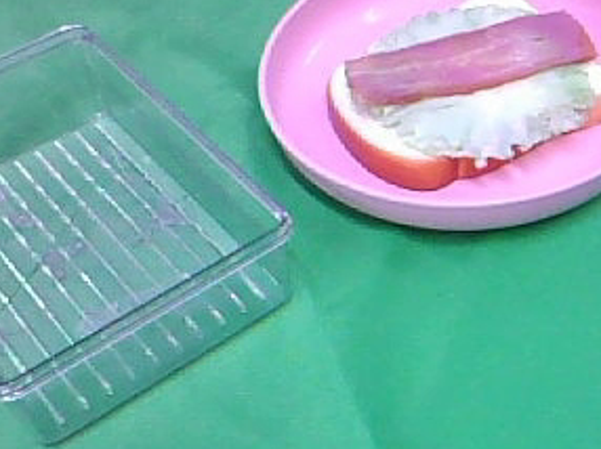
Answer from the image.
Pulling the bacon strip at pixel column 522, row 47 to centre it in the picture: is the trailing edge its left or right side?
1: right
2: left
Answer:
1: right
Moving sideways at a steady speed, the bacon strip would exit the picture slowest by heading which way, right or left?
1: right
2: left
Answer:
2: left
